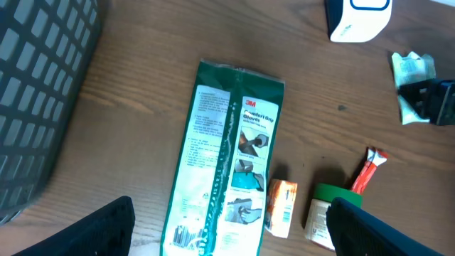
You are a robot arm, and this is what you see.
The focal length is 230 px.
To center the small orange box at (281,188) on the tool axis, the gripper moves 7 cm right and 14 cm down.
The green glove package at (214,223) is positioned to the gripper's left.
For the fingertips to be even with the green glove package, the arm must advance 15 cm.
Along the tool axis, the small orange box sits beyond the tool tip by 18 cm.
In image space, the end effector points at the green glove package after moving down.
